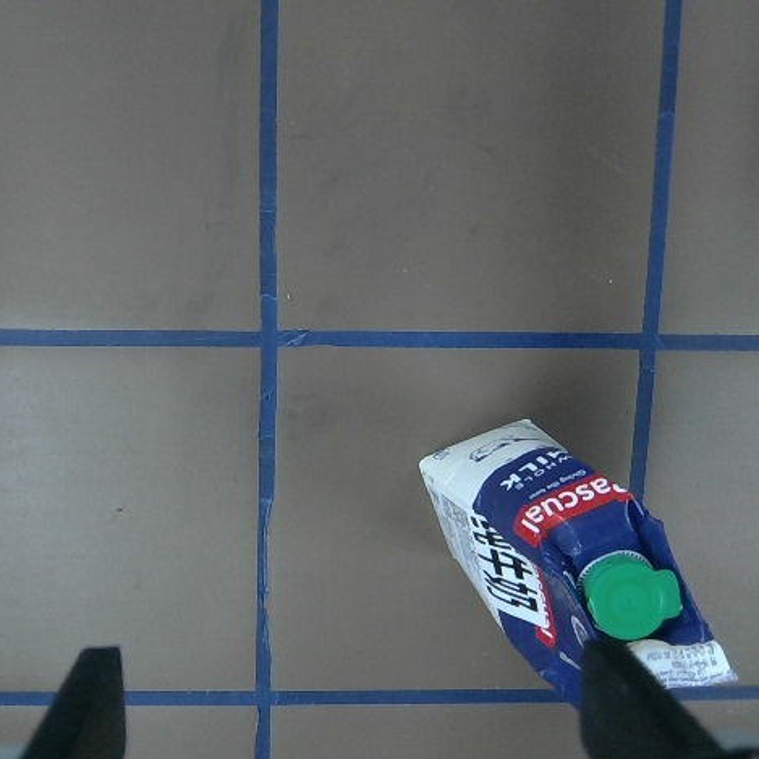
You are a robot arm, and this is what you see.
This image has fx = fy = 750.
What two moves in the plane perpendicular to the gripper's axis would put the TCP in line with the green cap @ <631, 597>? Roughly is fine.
Right 0.12 metres / down 0.04 metres.
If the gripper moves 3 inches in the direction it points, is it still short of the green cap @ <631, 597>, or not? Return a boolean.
True
